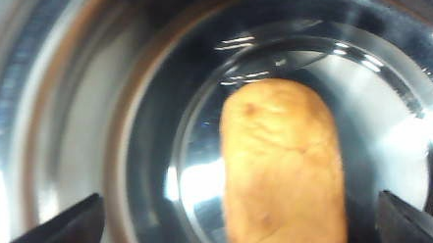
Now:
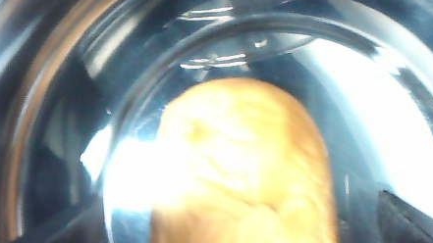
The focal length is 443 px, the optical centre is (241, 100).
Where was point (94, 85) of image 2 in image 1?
[172, 91]
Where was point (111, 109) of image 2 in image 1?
[181, 109]
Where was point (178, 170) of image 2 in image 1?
[240, 133]
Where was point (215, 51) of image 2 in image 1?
[252, 66]
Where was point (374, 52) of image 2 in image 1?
[367, 61]
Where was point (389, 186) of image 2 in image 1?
[384, 158]
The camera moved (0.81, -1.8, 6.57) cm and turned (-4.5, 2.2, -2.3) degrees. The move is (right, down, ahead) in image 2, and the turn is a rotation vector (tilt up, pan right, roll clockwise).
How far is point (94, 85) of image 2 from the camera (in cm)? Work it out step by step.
Match in image 1: (172, 91)
Lens distortion: small
With the camera's turn undone = (172, 91) rotated by (4.5, -2.2, 2.3) degrees = (155, 53)
Parallax in x = 155 - 94 = 61 px
Pixels from centre = 155 - 241 = -86 px
Depth = (focal length * move right - pixels from centre * move ahead) / parallax = (443 * 0.81 - (-86) * 6.57) / 61 = (358.83 - (-565.02)) / 61 = 923.85 / 61 = 15.1 cm
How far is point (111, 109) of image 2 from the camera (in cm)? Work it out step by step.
Match in image 1: (181, 109)
Lens distortion: small
With the camera's turn undone = (181, 109) rotated by (4.5, -2.2, 2.3) degrees = (164, 71)
Parallax in x = 164 - 111 = 53 px
Pixels from centre = 164 - 241 = -77 px
Depth = (focal length * move right - pixels from centre * move ahead) / parallax = (443 * 0.81 - (-77) * 6.57) / 53 = (358.83 - (-505.89)) / 53 = 864.72 / 53 = 16.3 cm
